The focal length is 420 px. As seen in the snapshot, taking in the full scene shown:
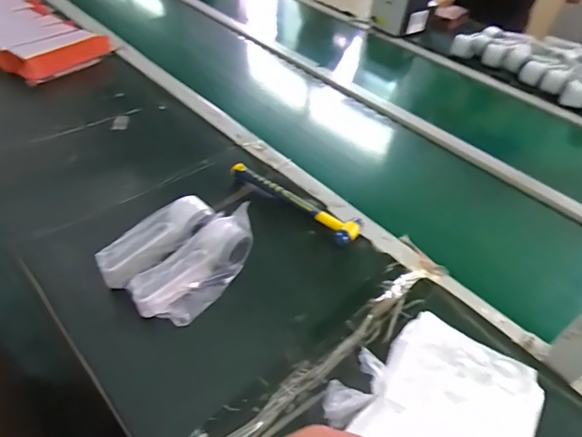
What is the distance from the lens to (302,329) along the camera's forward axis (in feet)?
1.80

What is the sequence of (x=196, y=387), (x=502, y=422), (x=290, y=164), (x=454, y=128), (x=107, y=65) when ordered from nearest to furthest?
(x=502, y=422), (x=196, y=387), (x=290, y=164), (x=107, y=65), (x=454, y=128)

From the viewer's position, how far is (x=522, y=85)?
3.561 ft

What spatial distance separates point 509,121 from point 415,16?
568mm

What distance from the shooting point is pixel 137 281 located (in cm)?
51.6

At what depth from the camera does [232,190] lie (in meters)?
0.73

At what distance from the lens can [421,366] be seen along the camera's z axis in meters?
0.44

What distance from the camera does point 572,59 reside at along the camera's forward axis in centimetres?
113.4

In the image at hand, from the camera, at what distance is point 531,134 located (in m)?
1.50

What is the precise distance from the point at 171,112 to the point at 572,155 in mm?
1373

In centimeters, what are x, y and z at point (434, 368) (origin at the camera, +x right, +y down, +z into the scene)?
(15.1, 15.7, 44.1)

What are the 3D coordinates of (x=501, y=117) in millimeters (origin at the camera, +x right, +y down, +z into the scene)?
(779, -374, 1522)

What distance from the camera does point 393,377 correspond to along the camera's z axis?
0.44 meters

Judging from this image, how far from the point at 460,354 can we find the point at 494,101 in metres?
1.25

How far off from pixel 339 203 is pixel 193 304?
0.982 feet

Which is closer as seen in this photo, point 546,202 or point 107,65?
point 546,202

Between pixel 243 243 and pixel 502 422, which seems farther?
pixel 243 243

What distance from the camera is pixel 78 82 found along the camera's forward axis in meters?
0.99

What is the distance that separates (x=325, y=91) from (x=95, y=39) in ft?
5.80

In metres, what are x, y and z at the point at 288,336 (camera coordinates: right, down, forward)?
(-0.003, 0.151, 0.543)

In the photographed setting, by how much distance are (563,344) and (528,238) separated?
1.850ft

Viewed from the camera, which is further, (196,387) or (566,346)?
(196,387)

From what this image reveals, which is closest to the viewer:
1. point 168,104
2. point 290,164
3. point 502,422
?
point 502,422
